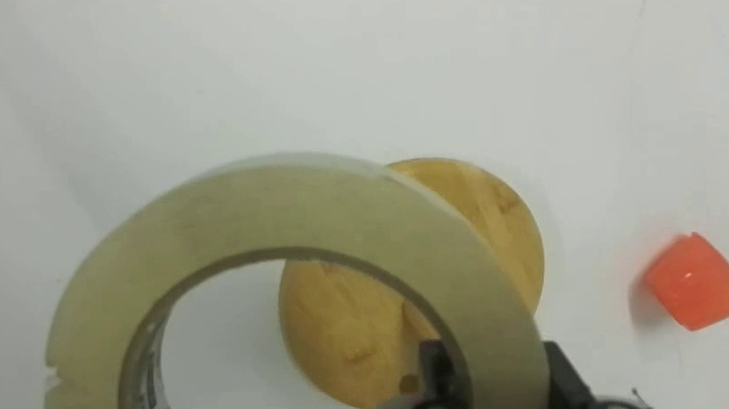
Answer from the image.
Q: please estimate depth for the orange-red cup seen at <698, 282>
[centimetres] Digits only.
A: 40.4
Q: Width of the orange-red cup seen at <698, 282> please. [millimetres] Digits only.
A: 55
